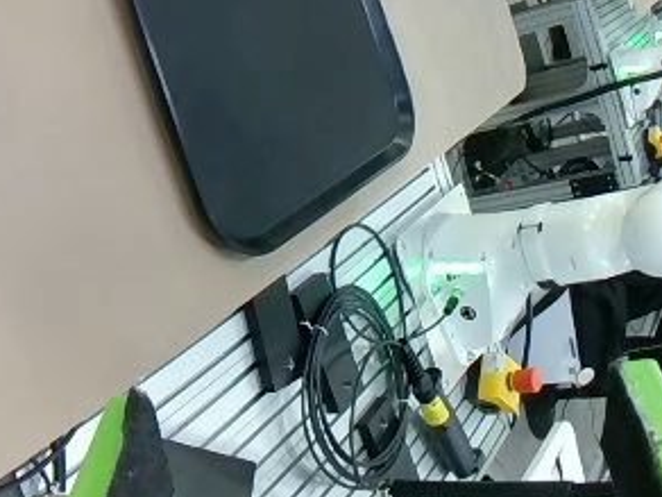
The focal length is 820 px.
Query: Farther one, the spot at column 465, row 359 or the spot at column 313, row 35?
Result: The spot at column 465, row 359
Query: What's the camera depth reading for the spot at column 221, row 450?
Result: About 76.8 cm
Query: From where the camera is, is the spot at column 134, row 352 the more distant one compared to the spot at column 592, row 248? Write 1 for yes and 0 for no.
Result: 0
Query: Which is farther away in this picture, the spot at column 39, row 339 or the spot at column 420, row 323?
Result: The spot at column 420, row 323
Query: Distance, the spot at column 221, row 450 to the spot at column 592, row 248?
Result: About 54.0 cm
Query: Between the spot at column 313, row 35 and the spot at column 134, row 352, how far is it?
Result: About 34.6 cm
Query: How far off is the spot at column 465, row 359 from the spot at column 39, row 339?
Result: About 80.1 cm
